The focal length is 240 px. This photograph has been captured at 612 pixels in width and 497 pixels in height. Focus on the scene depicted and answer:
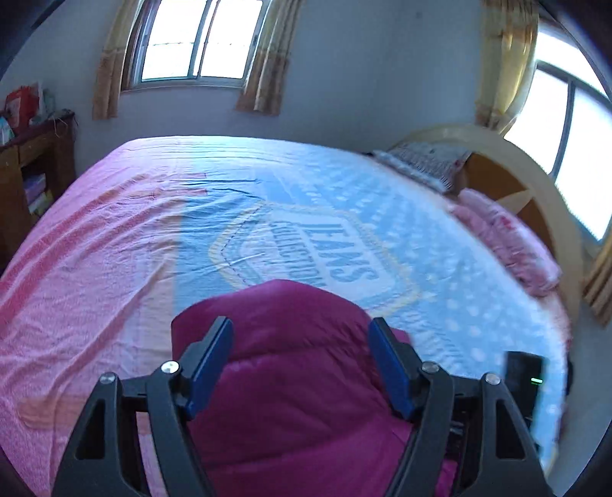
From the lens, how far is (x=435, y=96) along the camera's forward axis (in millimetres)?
1198

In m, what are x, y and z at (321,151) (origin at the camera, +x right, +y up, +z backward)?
(0.130, 0.568, -1.142)

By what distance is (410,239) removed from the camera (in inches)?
22.12

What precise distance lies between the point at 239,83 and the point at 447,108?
1610 millimetres

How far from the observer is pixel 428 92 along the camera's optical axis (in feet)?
4.07

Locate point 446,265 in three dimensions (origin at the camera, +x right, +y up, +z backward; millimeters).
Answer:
(379, -17, -504)

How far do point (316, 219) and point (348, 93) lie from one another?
1.87m

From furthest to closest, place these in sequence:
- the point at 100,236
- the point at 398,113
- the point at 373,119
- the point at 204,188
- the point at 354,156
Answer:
the point at 373,119 → the point at 398,113 → the point at 354,156 → the point at 204,188 → the point at 100,236

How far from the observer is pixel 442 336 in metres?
0.33

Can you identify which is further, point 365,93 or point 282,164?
point 365,93

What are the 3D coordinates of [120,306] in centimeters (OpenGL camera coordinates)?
(-22.9, -6.2, -23.6)

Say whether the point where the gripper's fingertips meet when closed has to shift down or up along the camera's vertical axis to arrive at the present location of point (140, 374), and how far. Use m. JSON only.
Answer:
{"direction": "down", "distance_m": 0.088}

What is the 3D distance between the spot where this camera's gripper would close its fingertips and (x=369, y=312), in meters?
0.25

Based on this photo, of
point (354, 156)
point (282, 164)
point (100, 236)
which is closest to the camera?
point (100, 236)

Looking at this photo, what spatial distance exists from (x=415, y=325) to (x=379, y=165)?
45.19 inches

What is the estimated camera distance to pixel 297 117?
1.75 metres

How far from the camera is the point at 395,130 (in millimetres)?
1660

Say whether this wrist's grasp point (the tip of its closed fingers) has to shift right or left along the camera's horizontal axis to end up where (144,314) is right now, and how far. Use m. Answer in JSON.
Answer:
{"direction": "left", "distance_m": 0.191}

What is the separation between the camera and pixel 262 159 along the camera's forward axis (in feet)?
2.66

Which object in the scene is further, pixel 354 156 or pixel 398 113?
pixel 398 113

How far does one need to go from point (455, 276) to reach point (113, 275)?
0.69m

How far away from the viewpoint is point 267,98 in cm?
151.3

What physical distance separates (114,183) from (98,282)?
0.38 m

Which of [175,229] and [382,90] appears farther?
[382,90]

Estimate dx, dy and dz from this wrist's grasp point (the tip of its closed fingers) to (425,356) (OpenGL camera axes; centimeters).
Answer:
(19.3, -11.2, -15.8)

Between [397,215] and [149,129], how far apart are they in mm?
1872

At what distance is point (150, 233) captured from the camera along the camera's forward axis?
0.36 m
